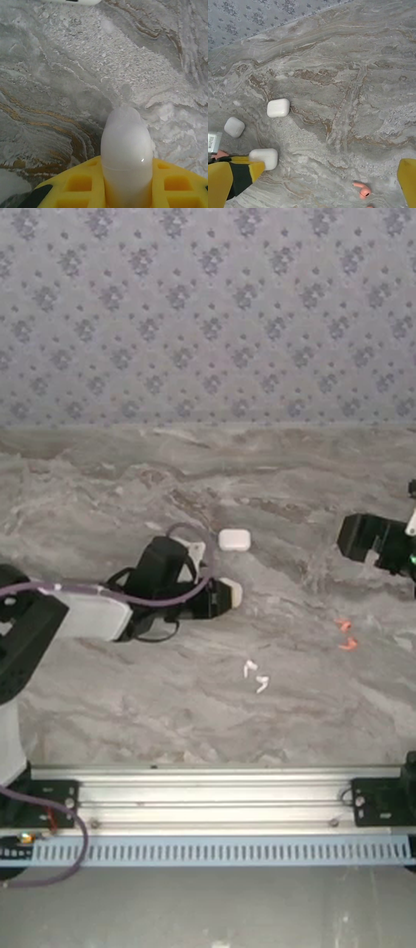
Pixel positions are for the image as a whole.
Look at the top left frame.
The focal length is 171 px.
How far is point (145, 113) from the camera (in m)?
0.147
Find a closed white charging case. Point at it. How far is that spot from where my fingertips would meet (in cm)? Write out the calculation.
Where the fingertips would meet: at (128, 168), depth ≈ 9.3 cm
Closed white charging case: at (126, 147), depth ≈ 6.3 cm
Forward = object depth − fingertip depth = 6.3 − 9.3 = -3.0 cm
Right of the fingertips ≈ -0.1 cm
Down from the fingertips ≈ -1.9 cm
Straight-line distance = √(forward² + right² + down²) = √((-3.0)² + (-0.1)² + (-1.9)²) = 3.6 cm
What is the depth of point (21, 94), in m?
0.092
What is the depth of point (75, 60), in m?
0.116
